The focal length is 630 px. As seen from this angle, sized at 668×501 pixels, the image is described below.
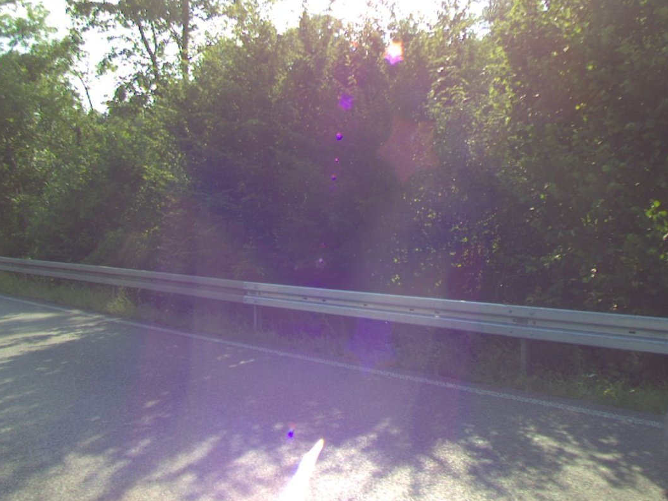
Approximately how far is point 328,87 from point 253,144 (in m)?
1.84

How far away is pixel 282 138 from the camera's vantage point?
10.3 metres

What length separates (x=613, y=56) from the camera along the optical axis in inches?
254

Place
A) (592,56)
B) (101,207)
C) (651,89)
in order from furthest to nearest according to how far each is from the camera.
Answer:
1. (101,207)
2. (592,56)
3. (651,89)

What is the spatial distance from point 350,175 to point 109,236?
6.84m

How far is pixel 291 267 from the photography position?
33.2 ft

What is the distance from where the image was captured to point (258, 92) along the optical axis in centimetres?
1043

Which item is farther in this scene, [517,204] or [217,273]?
[217,273]

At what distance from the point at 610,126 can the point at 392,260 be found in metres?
5.30

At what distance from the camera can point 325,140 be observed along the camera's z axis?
9846mm

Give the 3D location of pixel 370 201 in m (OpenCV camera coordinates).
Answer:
(0.55, -0.73, 9.63)

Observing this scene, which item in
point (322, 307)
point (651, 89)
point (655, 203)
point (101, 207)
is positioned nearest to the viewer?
point (651, 89)

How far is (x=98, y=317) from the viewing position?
1027cm

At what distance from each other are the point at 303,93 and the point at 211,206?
2439 millimetres

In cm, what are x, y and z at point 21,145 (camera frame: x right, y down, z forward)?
(-1057, -344, 2098)

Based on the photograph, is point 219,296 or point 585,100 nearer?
point 585,100

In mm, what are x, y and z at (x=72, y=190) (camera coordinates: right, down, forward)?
(-6907, -1525, 16455)

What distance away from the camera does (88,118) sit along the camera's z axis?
23862 millimetres

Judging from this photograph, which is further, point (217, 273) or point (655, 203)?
point (217, 273)

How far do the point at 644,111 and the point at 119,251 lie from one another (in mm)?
11388

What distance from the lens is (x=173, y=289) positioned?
10.1 meters

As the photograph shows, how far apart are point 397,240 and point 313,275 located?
1676mm

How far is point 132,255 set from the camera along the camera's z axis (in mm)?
14557
